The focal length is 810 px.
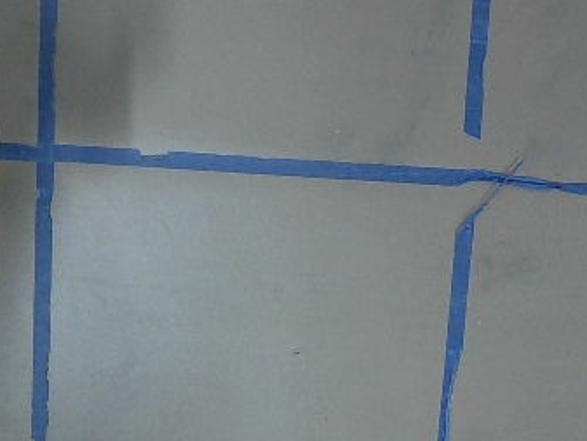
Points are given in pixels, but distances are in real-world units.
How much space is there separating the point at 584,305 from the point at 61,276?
12.03 inches

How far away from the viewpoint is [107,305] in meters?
0.482

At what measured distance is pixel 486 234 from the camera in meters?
0.460

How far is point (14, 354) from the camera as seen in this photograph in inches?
19.30

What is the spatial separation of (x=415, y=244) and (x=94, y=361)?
0.660ft

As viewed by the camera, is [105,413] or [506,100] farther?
[105,413]

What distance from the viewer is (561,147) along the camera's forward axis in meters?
0.452

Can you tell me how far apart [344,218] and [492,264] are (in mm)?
90

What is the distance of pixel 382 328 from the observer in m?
0.471

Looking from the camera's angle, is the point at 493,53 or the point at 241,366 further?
the point at 241,366

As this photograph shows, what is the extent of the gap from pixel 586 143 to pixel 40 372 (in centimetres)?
34.5

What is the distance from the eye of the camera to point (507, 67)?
450 millimetres

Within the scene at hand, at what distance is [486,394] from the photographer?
1.540ft

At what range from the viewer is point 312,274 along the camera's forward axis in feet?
1.544

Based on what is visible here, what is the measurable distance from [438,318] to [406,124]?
114 mm

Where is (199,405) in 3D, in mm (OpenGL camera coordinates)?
(-56, -110, -484)

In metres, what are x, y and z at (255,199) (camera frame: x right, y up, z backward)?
(-0.022, 0.012, -0.469)

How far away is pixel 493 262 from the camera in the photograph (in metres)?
0.461

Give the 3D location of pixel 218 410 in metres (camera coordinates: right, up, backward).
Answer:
(-0.044, -0.113, -0.483)

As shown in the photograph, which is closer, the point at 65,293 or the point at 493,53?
the point at 493,53

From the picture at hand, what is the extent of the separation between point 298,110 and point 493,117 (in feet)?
0.363
